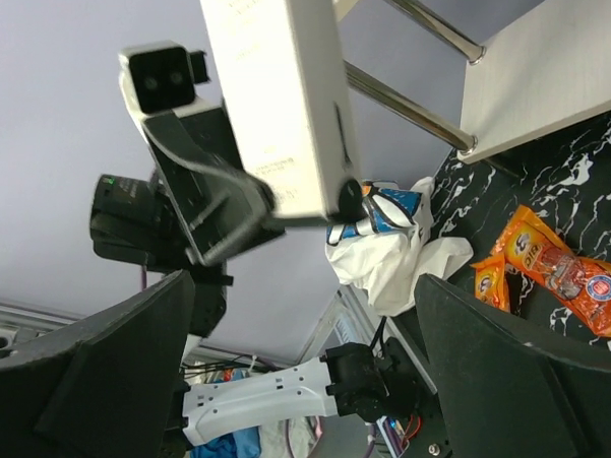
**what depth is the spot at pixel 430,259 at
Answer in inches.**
I'd estimate 24 inches.

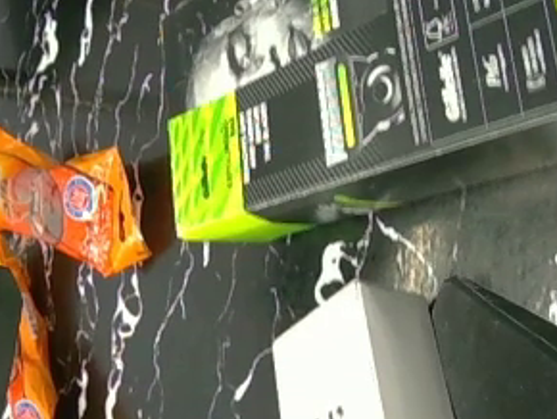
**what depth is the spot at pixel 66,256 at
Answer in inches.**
I'd estimate 19 inches.

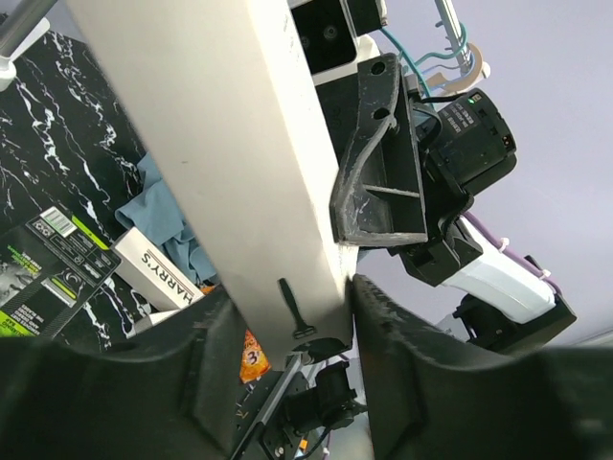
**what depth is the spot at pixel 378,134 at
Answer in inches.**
I'd estimate 7 inches.

